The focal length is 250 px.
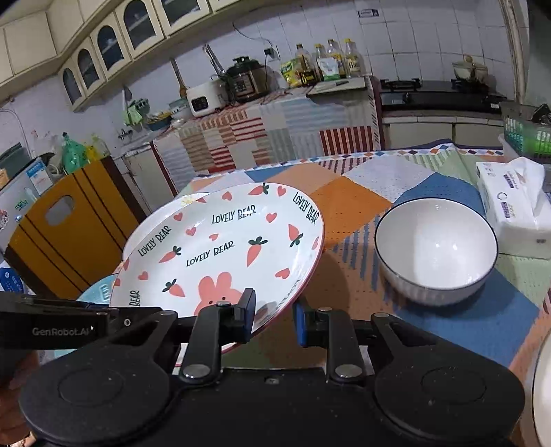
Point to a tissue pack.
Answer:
[517, 210]

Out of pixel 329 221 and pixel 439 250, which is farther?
pixel 329 221

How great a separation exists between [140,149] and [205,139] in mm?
572

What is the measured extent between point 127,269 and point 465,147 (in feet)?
1.953

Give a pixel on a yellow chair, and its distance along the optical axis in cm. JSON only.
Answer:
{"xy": [71, 224], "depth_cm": 51.4}

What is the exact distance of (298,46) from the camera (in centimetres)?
119.5

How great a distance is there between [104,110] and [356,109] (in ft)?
7.446

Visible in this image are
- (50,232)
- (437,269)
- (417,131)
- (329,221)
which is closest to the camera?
(437,269)

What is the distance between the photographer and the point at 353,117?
1084 millimetres

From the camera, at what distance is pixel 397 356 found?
0.190 feet

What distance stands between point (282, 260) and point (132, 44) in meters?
1.874

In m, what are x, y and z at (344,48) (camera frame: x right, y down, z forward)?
(0.401, -1.026, 1.211)

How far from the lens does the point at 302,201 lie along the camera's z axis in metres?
0.212

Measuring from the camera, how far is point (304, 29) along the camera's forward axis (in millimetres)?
1200

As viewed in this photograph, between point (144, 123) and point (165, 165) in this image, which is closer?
point (165, 165)

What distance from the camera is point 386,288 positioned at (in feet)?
0.793

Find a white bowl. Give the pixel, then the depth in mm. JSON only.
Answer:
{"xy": [436, 250], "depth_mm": 229}

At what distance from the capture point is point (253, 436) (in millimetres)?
36

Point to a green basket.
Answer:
[528, 134]

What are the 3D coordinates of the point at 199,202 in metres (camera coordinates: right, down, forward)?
(-0.080, -0.023, 0.266)

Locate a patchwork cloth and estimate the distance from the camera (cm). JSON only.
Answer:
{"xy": [358, 203], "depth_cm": 36.5}

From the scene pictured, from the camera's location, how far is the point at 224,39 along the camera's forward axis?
1.346 m
